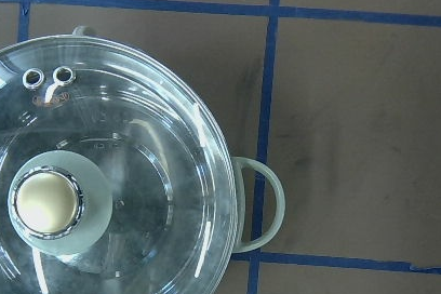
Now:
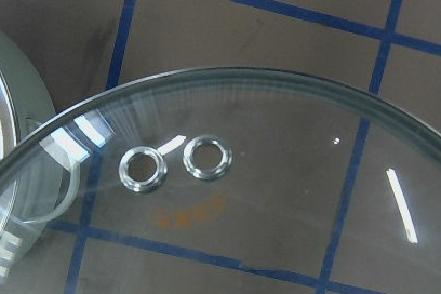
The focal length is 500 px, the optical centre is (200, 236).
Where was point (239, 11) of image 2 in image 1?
[373, 29]
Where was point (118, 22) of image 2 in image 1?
[262, 59]
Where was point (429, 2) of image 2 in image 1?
out of view
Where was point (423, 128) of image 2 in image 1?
out of view
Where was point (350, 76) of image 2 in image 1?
out of view
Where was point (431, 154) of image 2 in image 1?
out of view
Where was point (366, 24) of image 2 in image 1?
out of view
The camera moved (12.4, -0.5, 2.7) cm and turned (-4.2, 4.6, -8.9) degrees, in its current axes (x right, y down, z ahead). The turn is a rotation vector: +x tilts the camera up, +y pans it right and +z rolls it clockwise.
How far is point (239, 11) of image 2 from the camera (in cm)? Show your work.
In image 1: (373, 29)
Lens distortion: small
Without the rotation = (373, 29) rotated by (4.2, -4.6, 8.9) degrees = (367, 18)
Parallax in x = 367 − 239 = 128 px
Pixels from centre = 367 − 200 = 167 px
Depth = (focal length × move right − pixels from centre × move ahead) / parallax = (500 × 12.4 − 167 × 2.7) / 128 = (6200 − 450.9) / 128 = 5749.1 / 128 = 44.9 cm
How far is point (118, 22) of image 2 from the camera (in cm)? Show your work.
In image 1: (262, 59)
Lens distortion: small
Without the rotation = (262, 59) rotated by (4.2, -4.6, 8.9) degrees = (253, 28)
Parallax in x = 253 − 118 = 135 px
Pixels from centre = 253 − 200 = 53 px
Depth = (focal length × move right − pixels from centre × move ahead) / parallax = (500 × 12.4 − 53 × 2.7) / 135 = (6200 − 143.1) / 135 = 6056.9 / 135 = 44.9 cm
